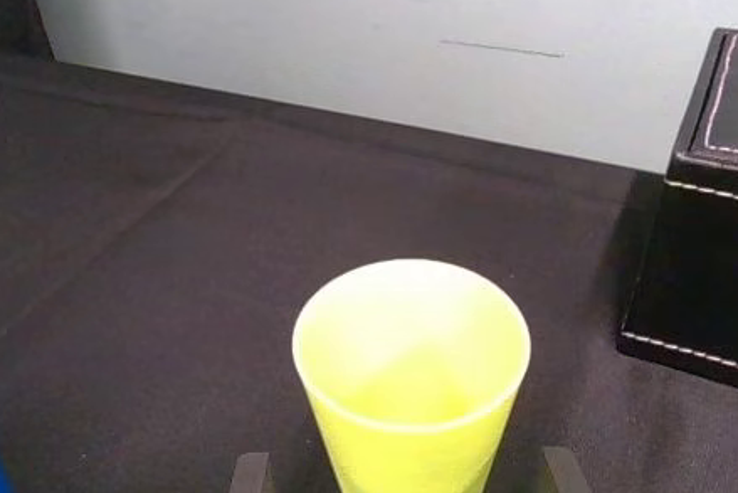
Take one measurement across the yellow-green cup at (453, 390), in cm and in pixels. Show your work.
Actual size ≈ 5.7 cm
Edge pixels: (323, 438), (527, 364)
Size in the image = √((527 - 323)² + (438 - 364)²) = 217 px
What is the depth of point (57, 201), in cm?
38.9
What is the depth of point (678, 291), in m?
0.247
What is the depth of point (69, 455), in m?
0.251
